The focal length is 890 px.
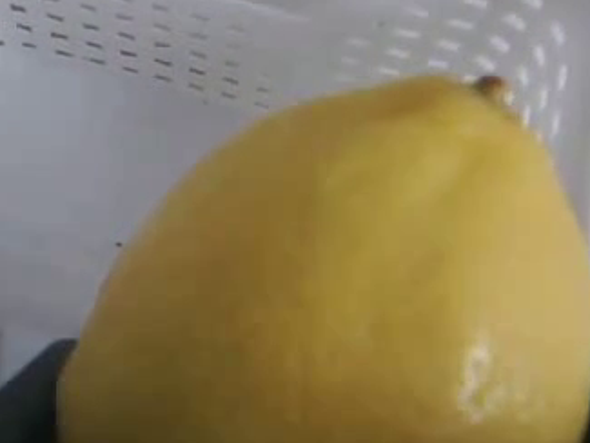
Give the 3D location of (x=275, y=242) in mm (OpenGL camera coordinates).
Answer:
(-2, -2, -86)

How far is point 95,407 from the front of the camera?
92mm

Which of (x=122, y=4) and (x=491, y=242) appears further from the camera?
(x=122, y=4)

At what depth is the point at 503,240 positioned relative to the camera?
9.0 centimetres

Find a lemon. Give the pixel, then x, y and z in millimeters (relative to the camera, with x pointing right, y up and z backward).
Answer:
[331, 358], at (3, -12, -82)

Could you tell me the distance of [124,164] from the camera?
22.5 cm

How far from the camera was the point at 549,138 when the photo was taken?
159mm

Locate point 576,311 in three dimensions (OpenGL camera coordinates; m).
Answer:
(0.030, -0.009, -0.096)

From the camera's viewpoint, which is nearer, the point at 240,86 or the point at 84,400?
the point at 84,400

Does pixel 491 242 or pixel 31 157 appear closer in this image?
pixel 491 242

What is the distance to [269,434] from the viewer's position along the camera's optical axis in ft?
0.267

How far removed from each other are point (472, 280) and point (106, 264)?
5.66 inches

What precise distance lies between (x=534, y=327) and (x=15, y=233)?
0.155 metres

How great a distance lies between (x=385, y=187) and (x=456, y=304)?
0.013 meters

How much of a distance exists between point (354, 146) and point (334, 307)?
1.8 cm

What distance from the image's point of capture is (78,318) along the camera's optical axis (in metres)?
0.211

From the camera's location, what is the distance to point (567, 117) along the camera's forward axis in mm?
156

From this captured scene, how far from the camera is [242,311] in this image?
0.276 ft
